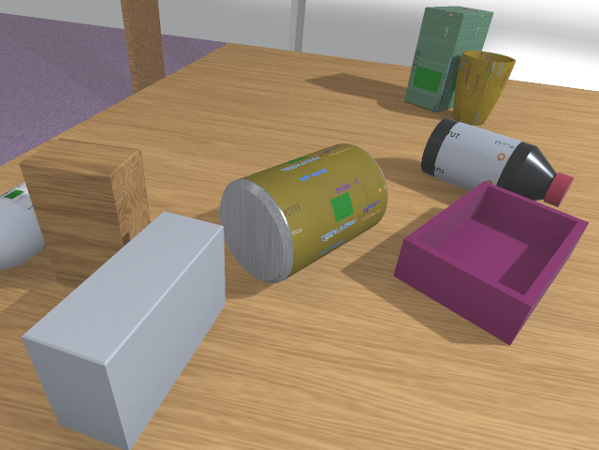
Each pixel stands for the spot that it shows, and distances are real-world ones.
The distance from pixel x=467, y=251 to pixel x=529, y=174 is 10.9 centimetres.
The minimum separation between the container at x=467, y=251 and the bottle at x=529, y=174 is 1.7 centimetres.
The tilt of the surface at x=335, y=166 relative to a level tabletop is 17 degrees.
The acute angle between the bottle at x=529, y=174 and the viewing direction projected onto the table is 52 degrees.
